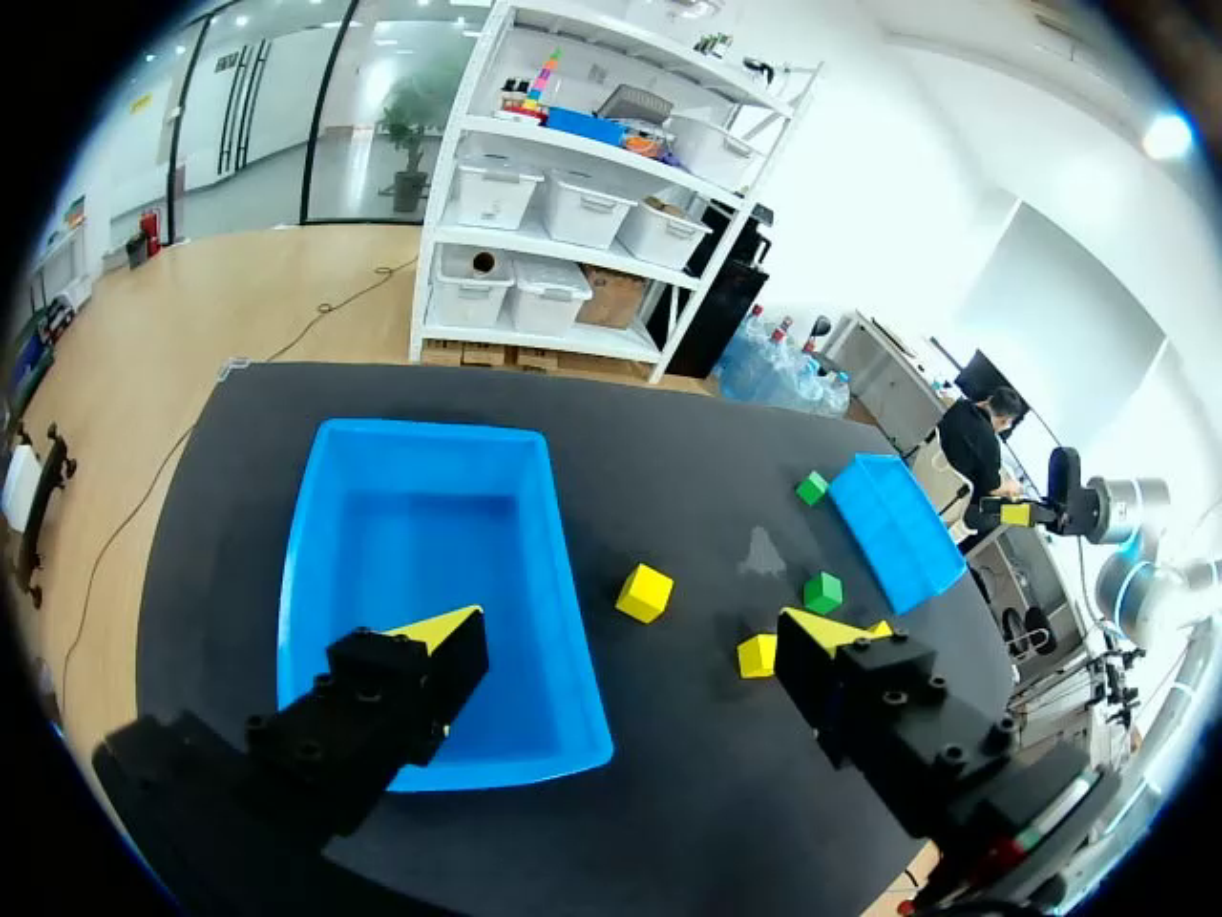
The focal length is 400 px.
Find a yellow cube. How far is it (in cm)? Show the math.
Position in the image: (646, 591)
Edges: (634, 617), (657, 571)
Apparent span = √((657 - 634)² + (617 - 571)²) = 51 px
Actual span ≈ 4.0 cm
Depth = focal length · actual span / apparent span = 400 · 4.0 / 51 = 31.4 cm
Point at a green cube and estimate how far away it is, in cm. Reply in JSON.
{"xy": [825, 593], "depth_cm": 36.1}
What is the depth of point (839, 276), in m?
2.276
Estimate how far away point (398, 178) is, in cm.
183.9
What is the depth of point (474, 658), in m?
0.101
